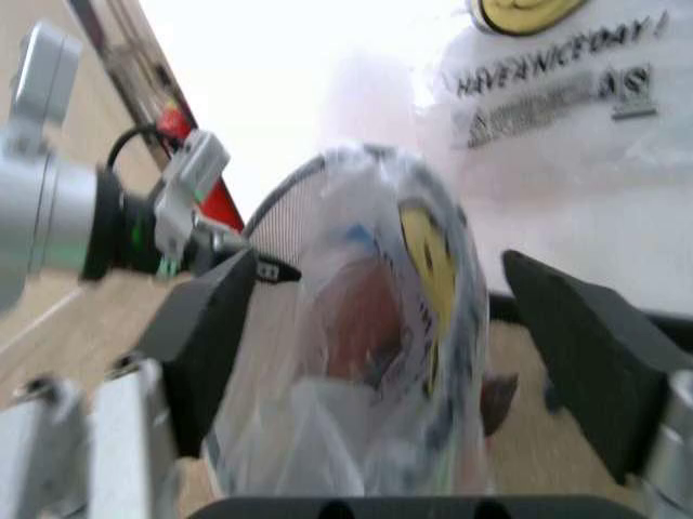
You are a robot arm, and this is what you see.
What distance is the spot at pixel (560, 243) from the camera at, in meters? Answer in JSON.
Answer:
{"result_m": 0.502}
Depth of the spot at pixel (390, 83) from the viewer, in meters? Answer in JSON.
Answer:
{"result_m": 0.533}
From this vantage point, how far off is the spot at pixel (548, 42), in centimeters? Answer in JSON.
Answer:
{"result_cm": 37.6}
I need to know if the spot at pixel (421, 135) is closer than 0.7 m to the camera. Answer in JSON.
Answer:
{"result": true}
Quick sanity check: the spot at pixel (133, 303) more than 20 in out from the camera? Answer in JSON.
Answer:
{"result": true}
